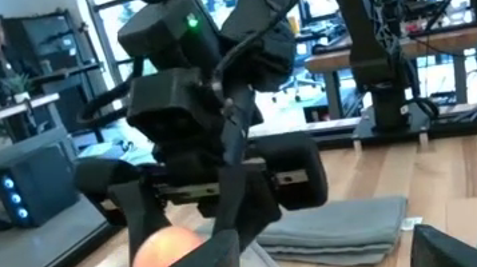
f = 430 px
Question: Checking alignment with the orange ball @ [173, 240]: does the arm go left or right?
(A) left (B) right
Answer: A

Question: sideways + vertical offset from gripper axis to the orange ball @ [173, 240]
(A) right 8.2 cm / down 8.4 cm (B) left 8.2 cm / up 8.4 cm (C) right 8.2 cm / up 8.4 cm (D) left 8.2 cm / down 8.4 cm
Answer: D

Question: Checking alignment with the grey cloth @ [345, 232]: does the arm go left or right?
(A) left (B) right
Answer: B

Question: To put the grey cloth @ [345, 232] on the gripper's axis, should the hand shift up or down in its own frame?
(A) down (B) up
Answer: A

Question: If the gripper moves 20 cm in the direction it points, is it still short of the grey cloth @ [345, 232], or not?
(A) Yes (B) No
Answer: A

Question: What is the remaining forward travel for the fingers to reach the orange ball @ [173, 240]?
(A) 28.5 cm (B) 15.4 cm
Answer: B

